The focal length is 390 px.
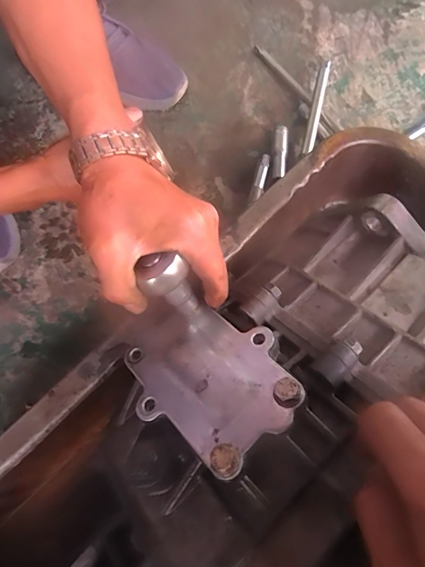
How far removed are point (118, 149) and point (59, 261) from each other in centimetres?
26.1

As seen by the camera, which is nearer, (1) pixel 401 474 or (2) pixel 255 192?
(1) pixel 401 474

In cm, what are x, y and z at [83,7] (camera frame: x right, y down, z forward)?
(-9.3, -19.9, 28.2)

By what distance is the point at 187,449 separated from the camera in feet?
0.863

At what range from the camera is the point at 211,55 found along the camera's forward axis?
1.963ft

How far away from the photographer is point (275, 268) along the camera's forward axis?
1.085 ft

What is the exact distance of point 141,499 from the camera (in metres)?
0.263

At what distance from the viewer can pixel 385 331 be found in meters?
0.263

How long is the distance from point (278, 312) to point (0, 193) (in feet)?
0.855

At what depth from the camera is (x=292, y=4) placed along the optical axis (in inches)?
24.95

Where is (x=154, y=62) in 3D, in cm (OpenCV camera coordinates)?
(-8.0, -30.4, 53.7)

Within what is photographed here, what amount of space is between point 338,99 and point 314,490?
52.4 centimetres

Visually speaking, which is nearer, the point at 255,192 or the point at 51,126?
the point at 255,192

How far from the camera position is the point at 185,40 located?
61.1 cm

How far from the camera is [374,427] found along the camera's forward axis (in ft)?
0.551

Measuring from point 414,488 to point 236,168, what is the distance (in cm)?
44.8

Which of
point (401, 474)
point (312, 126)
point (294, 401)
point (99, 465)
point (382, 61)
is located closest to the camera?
point (401, 474)

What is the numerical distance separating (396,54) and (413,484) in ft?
2.151

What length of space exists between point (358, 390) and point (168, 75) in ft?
1.587

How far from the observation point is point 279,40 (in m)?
0.605

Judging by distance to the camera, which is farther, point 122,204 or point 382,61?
point 382,61

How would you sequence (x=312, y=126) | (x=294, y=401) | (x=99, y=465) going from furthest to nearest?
(x=312, y=126) → (x=99, y=465) → (x=294, y=401)

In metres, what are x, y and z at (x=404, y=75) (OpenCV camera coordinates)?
(0.284, -0.308, 0.577)
